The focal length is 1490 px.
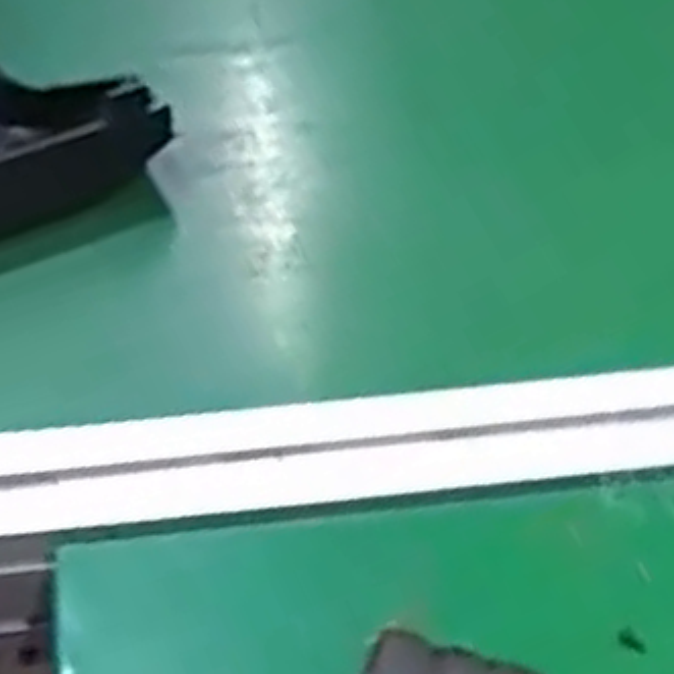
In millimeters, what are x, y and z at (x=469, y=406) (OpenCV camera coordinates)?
(46, 24, 534)

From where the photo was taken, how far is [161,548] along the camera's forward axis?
485 millimetres

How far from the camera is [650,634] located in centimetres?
48.0

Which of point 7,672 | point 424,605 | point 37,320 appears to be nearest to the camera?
point 424,605

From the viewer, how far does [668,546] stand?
494mm

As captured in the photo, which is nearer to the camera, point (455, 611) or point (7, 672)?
point (455, 611)

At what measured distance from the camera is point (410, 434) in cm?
53.2

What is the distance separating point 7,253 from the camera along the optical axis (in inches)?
22.44

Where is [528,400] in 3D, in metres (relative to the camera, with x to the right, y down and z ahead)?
(0.067, 0.022, 0.536)

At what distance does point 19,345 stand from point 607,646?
0.779 ft

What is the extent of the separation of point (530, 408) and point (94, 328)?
16.6cm

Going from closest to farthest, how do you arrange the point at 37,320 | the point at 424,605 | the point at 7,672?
the point at 424,605, the point at 37,320, the point at 7,672

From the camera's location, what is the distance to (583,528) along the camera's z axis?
0.493 meters

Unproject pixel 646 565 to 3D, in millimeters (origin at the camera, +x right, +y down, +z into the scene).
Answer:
(98, 72, 492)

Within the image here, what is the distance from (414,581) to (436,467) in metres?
0.069

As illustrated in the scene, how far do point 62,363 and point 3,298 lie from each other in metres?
0.034

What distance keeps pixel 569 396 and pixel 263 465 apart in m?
0.111

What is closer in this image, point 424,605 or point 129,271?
point 424,605

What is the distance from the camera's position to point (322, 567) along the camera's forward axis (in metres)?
0.480

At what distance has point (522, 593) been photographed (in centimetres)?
47.9

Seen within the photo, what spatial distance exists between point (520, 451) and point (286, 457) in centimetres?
8.4

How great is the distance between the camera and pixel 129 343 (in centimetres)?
57.2
